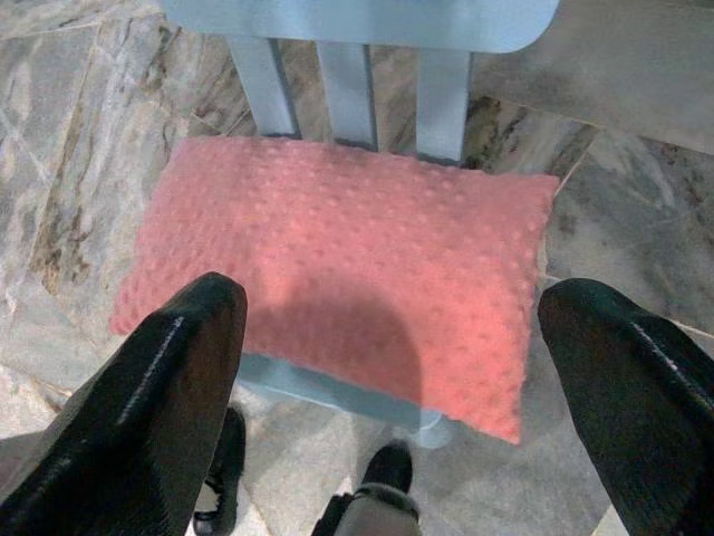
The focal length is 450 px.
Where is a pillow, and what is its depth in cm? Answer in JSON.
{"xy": [345, 275], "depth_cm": 38.7}
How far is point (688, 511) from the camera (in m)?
0.06
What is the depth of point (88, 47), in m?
1.10
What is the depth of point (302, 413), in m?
0.72
